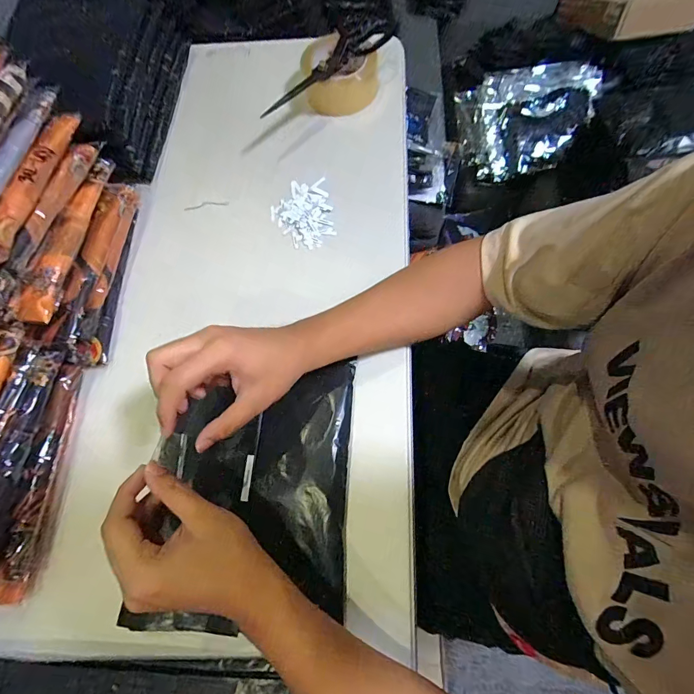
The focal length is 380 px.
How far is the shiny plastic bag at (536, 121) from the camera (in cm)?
93.3
